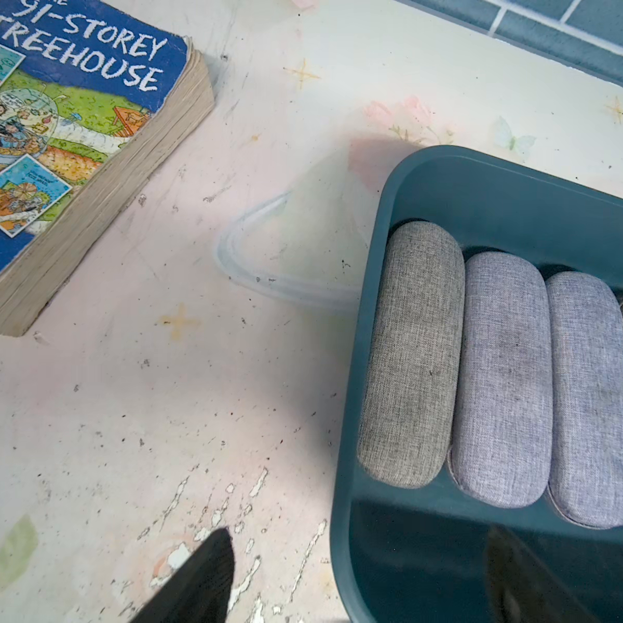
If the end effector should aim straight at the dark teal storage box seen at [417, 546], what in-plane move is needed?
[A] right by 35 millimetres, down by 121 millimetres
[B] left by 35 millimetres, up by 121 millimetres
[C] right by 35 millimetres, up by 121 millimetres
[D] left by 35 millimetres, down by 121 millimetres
A
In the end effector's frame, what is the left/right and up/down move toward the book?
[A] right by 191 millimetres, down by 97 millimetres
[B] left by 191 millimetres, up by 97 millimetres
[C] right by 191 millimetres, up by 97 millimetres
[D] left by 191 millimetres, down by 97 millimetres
B
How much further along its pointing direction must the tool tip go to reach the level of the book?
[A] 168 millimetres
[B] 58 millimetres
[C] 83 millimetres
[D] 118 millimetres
A
